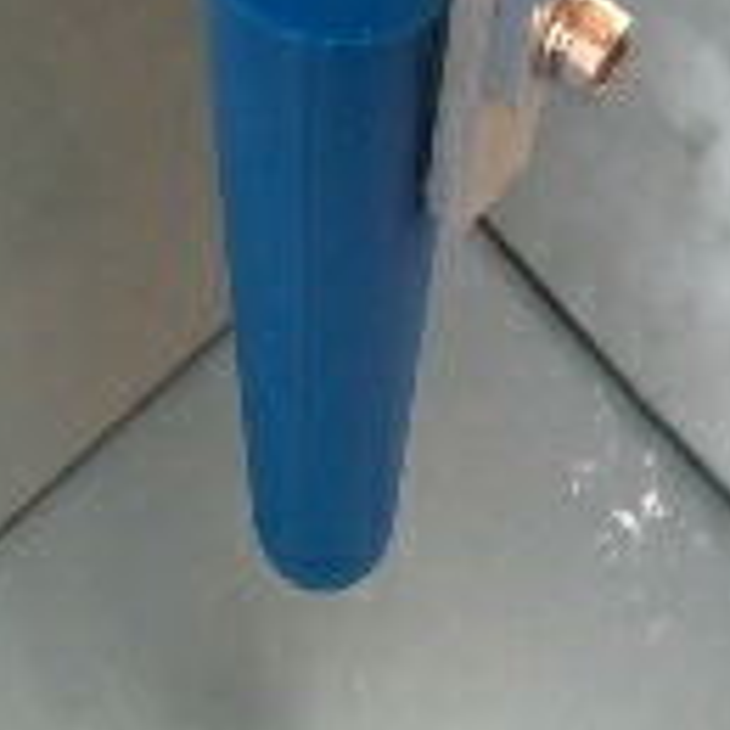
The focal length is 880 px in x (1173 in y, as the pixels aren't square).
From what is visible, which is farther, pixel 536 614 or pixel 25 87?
pixel 536 614

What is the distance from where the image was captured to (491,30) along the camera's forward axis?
112mm

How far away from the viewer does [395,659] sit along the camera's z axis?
37.6 centimetres

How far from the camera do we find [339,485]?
0.206 m

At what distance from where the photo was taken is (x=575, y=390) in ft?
1.455

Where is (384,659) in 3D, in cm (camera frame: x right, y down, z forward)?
(0.8, 9.1, 37.5)

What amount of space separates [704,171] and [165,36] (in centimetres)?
24.9

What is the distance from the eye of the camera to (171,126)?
1.248 feet

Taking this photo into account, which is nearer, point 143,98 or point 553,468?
point 143,98

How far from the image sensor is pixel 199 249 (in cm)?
40.1

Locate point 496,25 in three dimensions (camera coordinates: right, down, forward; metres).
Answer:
(0.017, -0.033, 0.111)

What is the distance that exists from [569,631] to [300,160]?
0.963 ft

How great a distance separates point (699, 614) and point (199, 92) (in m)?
0.283

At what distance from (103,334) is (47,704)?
0.375 ft

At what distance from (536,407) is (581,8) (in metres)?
0.332

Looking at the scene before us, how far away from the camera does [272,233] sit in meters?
0.157

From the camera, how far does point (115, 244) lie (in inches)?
14.69

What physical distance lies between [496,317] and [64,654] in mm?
237

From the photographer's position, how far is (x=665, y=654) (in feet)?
1.304

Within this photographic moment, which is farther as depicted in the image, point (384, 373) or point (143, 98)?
point (143, 98)

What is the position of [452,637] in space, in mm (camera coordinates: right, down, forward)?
(36, 85, 385)

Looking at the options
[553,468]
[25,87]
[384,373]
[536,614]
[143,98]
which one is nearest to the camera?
[384,373]

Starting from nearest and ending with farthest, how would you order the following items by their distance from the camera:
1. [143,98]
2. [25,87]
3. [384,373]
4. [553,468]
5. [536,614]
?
[384,373] → [25,87] → [143,98] → [536,614] → [553,468]
